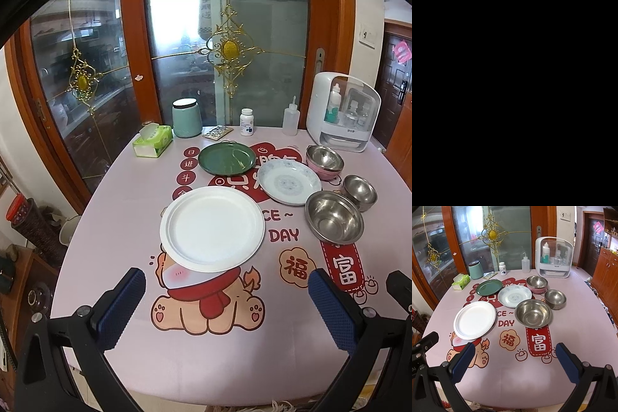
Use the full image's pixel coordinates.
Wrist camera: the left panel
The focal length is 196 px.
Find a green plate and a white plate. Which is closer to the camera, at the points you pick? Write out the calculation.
Green plate: at (226, 158), depth ≈ 59.1 cm
White plate: at (212, 228), depth ≈ 43.2 cm
Compare the depths: 43.2 < 59.1
Answer: white plate
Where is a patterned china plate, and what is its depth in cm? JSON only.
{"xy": [288, 180], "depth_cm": 52.0}
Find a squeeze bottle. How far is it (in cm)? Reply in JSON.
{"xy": [290, 119], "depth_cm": 65.1}
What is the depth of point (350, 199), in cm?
42.4
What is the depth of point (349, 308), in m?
0.07
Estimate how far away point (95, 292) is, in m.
0.33
